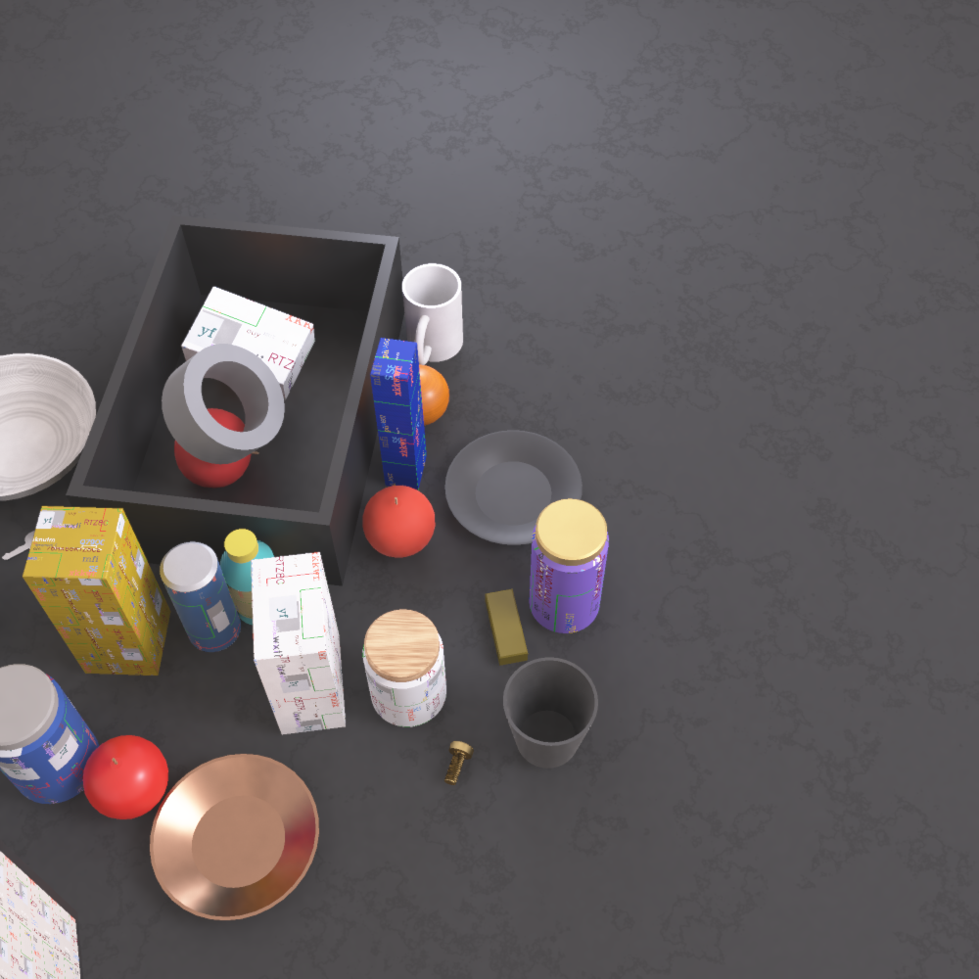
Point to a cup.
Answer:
(549, 710)

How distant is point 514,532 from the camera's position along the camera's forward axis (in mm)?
1315

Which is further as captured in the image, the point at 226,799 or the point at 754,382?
the point at 754,382

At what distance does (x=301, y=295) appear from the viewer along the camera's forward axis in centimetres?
148.4

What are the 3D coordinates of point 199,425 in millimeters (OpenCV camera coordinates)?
(-284, -63, 1226)

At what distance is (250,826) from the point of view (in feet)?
3.778

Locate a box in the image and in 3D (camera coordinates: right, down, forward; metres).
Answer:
[297, 642], at (-0.165, 0.131, 1.074)

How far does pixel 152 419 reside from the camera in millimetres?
1389

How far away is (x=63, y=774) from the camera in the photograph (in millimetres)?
1126

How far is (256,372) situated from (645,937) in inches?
26.13

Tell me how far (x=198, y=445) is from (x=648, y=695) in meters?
0.509

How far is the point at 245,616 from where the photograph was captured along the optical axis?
1256 millimetres

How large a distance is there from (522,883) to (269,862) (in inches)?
9.01

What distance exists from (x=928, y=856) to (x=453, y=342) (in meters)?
0.732

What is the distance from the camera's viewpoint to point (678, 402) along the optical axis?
142.0cm

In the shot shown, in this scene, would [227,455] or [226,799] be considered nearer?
[226,799]

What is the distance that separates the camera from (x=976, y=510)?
1.339m

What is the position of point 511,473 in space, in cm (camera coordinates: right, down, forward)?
(2.4, -1.8, 136.3)

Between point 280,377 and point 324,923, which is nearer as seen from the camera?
point 324,923
